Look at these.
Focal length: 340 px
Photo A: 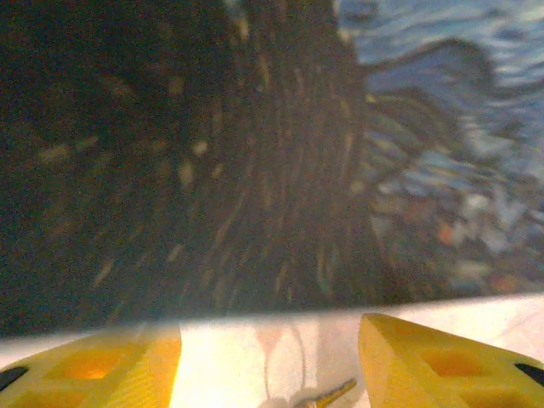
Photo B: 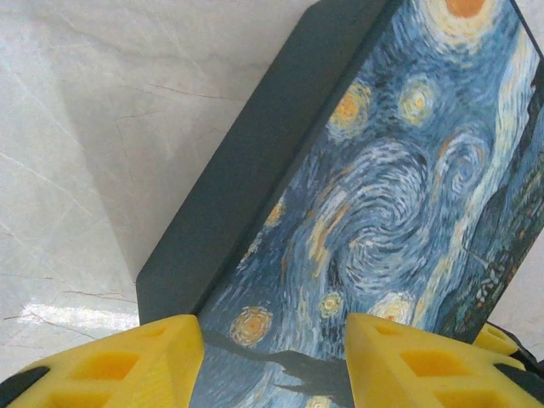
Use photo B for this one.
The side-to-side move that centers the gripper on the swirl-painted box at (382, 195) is 36 mm right.
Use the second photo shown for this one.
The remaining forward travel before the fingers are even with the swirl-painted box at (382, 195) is 28 mm.
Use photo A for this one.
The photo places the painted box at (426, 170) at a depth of 42 mm.
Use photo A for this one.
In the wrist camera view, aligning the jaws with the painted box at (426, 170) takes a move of 19 mm right and 58 mm up.
